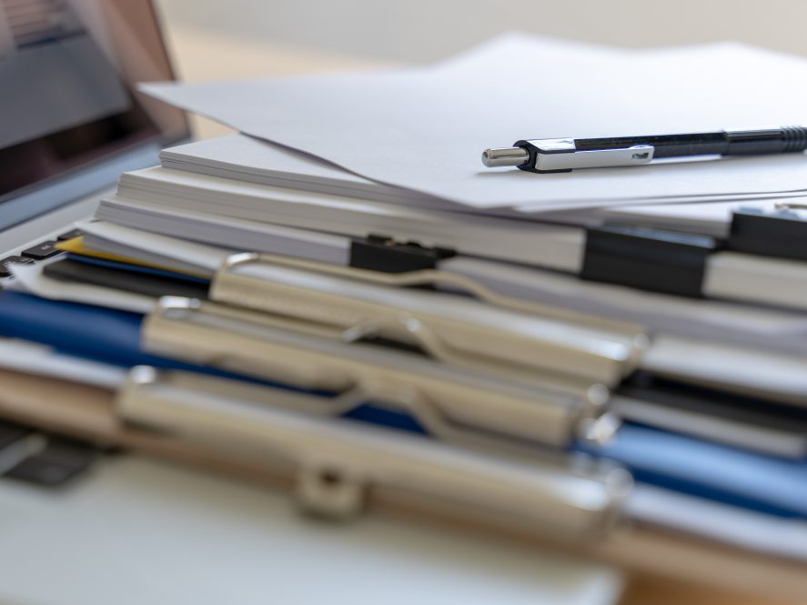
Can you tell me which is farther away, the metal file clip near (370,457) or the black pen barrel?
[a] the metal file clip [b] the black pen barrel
[b] the black pen barrel
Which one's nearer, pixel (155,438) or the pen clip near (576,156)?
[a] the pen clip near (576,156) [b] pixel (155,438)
[b] pixel (155,438)
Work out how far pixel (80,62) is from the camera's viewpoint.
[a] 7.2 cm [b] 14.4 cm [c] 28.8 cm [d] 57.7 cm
[d] 57.7 cm
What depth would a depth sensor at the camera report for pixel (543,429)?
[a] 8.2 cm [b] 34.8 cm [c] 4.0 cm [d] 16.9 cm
[b] 34.8 cm
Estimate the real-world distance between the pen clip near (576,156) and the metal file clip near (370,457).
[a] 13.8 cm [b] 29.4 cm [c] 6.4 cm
[a] 13.8 cm
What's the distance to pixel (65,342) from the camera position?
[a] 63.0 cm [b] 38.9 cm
[b] 38.9 cm
